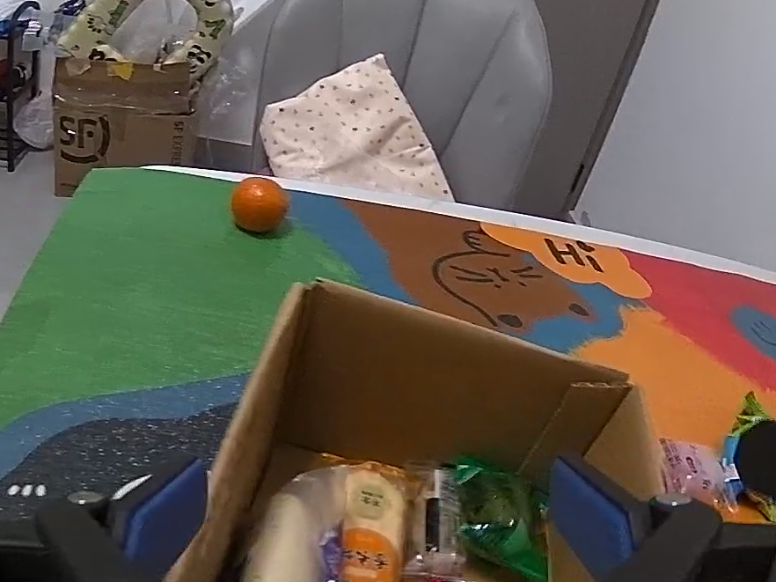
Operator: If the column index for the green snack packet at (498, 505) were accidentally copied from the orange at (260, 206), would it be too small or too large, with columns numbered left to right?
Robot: too small
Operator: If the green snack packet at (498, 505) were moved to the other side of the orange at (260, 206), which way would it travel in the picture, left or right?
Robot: left
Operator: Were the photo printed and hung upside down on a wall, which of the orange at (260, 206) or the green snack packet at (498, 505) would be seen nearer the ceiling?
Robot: the green snack packet
